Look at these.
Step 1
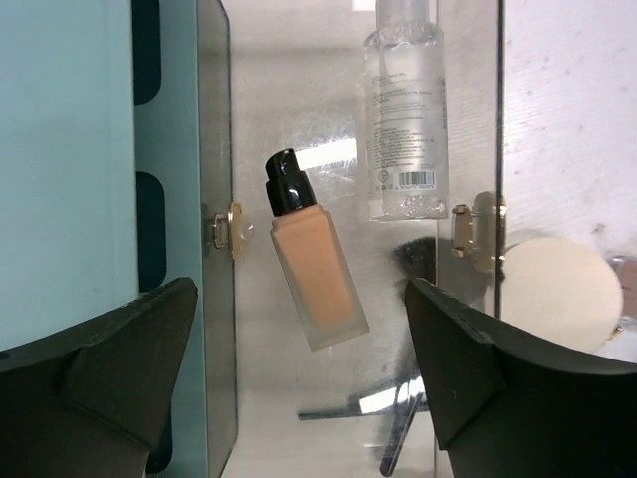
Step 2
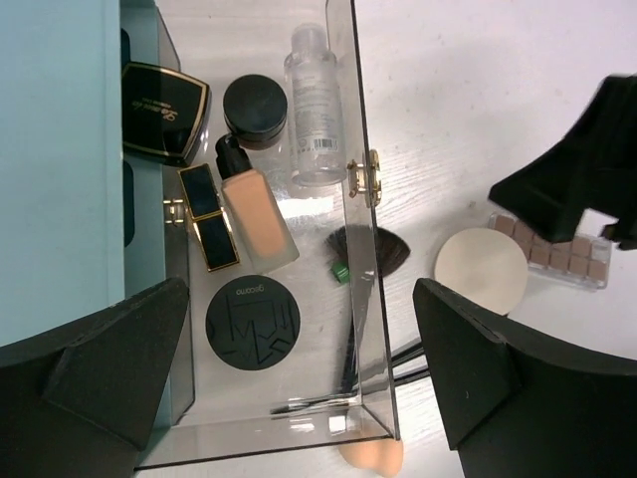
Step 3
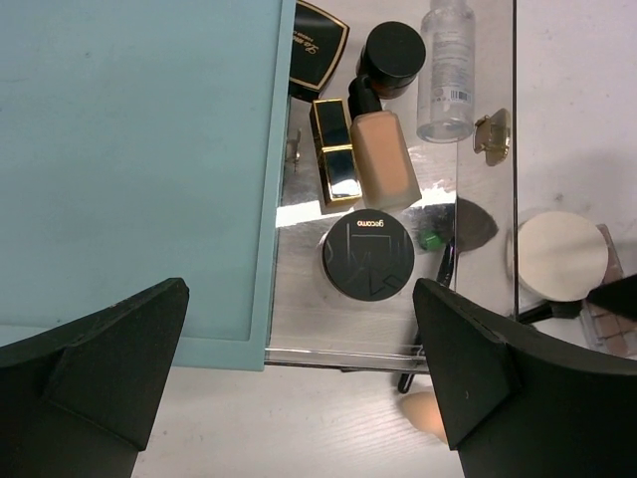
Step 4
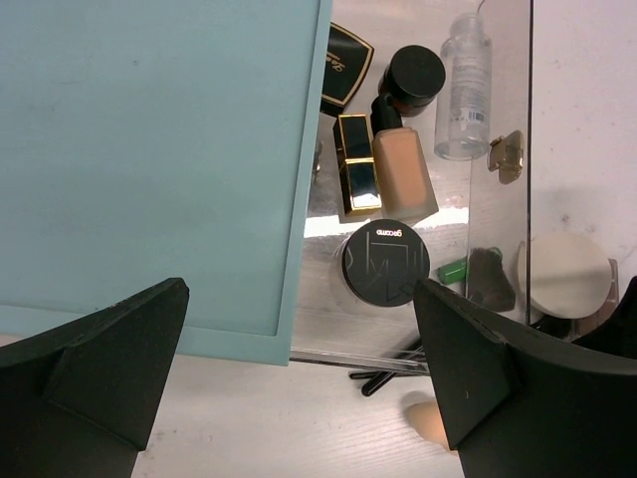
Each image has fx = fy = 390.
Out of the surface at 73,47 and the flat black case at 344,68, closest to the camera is the surface at 73,47.
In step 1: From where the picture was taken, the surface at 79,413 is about 7.7 centimetres away.
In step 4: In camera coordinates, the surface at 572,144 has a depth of 43.7 centimetres.
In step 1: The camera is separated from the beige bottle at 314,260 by 19.4 centimetres.
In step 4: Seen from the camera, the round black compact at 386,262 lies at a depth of 27.1 centimetres.
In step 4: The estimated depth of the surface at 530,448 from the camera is 7.2 centimetres.
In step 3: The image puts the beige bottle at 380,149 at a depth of 26.9 centimetres.
